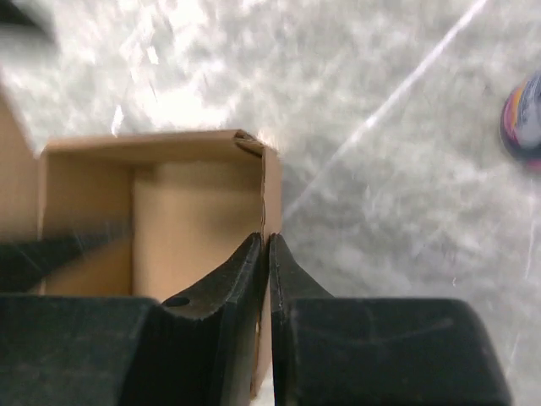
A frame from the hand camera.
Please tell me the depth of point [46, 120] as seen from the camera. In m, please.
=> 0.235 m
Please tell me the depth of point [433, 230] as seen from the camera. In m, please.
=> 0.197 m
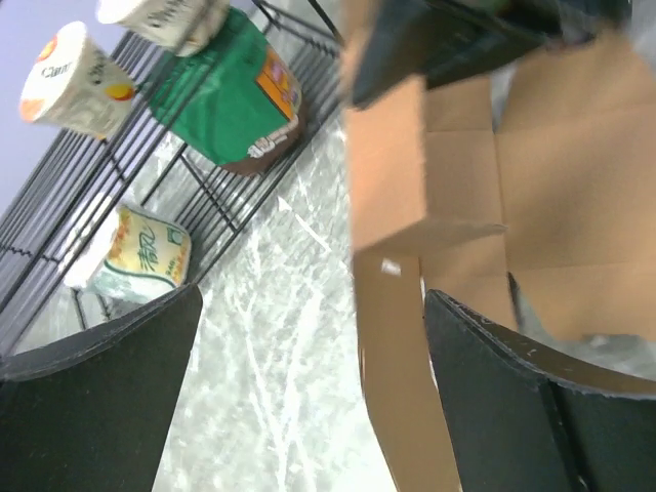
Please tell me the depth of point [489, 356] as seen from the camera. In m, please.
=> 0.088 m
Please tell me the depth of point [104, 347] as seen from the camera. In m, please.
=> 0.087 m
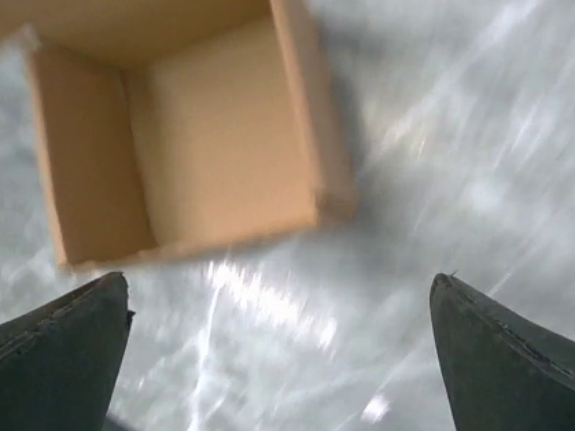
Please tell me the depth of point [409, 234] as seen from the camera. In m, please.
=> 0.232 m
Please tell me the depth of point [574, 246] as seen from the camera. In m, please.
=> 0.210 m
